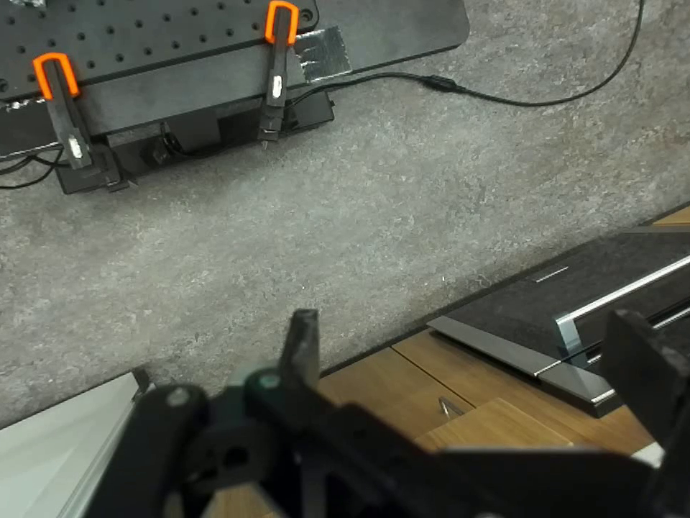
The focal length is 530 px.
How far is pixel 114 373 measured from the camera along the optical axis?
4.052 feet

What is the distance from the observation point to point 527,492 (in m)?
0.085

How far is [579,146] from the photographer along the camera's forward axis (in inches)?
53.93

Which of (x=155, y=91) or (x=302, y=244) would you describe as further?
(x=302, y=244)

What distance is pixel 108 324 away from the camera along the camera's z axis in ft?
4.037

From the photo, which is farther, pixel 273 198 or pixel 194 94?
pixel 273 198

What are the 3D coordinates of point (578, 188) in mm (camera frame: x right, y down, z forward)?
(613, -184, 1370)

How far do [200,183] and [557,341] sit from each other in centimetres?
85.3

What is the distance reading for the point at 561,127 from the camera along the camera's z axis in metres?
1.360

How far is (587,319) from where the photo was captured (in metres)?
0.773

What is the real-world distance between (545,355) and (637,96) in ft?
3.272

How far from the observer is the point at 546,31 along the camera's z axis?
134.2cm

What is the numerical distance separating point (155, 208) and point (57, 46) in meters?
0.780

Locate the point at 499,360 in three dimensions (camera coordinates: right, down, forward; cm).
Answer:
(24.1, 15.7, 81.6)

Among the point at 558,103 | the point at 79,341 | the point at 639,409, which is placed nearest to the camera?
the point at 639,409

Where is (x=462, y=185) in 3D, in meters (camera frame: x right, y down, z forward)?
(0.295, -0.183, 1.318)

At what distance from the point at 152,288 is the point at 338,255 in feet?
1.445

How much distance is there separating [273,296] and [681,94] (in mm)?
1229

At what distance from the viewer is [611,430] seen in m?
0.553

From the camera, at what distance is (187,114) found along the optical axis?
510 millimetres

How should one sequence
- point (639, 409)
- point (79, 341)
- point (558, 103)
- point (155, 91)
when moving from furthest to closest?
point (558, 103) → point (79, 341) → point (155, 91) → point (639, 409)

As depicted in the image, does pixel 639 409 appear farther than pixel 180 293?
No

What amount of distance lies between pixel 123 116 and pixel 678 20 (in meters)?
1.531
